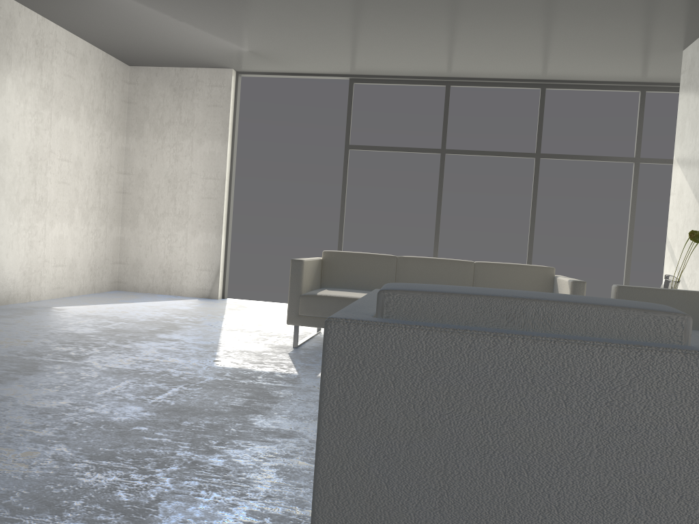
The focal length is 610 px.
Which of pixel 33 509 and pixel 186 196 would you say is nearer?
pixel 33 509

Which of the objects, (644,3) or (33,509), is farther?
(644,3)

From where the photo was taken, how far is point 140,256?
22.1 feet

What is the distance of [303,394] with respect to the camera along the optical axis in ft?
9.40

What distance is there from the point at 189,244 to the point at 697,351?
6094mm

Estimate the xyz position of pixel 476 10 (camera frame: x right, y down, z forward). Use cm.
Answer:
(94, -186, 447)

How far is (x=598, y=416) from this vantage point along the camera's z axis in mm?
1048

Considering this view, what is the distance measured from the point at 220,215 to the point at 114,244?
1232mm

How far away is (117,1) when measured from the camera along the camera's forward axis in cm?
479

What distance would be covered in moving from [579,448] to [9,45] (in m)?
5.39

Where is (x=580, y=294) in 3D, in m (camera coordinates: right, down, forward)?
(1.42, 0.20, 3.73)

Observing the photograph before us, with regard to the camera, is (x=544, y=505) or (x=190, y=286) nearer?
(x=544, y=505)

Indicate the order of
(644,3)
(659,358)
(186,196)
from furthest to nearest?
(186,196), (644,3), (659,358)

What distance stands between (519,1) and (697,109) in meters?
1.65

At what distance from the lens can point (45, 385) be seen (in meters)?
2.71

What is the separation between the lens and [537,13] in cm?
444

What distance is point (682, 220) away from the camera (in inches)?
187

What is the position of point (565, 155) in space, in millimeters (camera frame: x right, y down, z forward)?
(2194, -1078, 6149)

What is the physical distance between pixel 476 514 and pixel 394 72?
5686 mm

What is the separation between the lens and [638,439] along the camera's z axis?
3.41ft

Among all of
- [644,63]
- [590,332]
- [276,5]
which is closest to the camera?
[590,332]

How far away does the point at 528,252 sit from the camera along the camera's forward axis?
6.23 meters

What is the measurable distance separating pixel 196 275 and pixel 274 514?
17.3 ft
